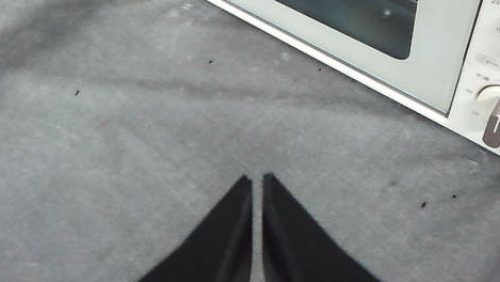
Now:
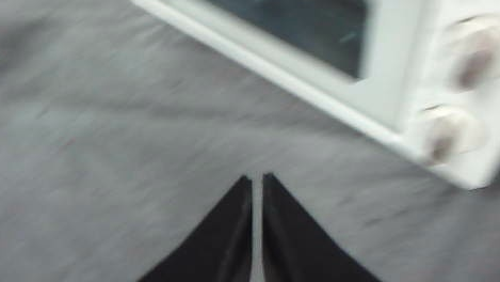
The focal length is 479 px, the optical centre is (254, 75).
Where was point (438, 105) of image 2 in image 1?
[490, 86]
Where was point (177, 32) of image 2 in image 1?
[209, 8]
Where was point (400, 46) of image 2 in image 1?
[450, 20]
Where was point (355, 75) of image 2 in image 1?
[398, 53]
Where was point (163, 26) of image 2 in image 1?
[194, 2]
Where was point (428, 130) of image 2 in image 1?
[479, 112]
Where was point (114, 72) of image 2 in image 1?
[147, 50]
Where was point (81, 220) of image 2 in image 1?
[120, 199]
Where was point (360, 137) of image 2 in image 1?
[402, 115]
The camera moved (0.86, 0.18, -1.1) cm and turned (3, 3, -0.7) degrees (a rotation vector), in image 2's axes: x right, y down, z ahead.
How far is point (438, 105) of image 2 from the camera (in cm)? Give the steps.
Same point in image 1: (490, 86)
Lens distortion: small
Without the rotation = (490, 86) rotated by (-3, -3, 0.7) degrees = (460, 113)
Disparity in x = 460 − 438 = 22 px
Pixels from centre = 460 − 254 = 206 px
Depth = (focal length × move right − pixels from centre × move ahead) ÷ disparity = (479 × 0.86 − 206 × (-1.1)) ÷ 22 = (411.94 − (-226.6)) ÷ 22 = 638.54 ÷ 22 = 29.0 cm
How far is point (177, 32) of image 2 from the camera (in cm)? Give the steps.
Same point in image 1: (209, 8)
Lens distortion: small
Without the rotation = (209, 8) rotated by (-3, -3, 0.7) degrees = (185, 32)
Disparity in x = 185 − 177 = 8 px, too small to triangulate
Estimated depth ≈ 48.9 cm
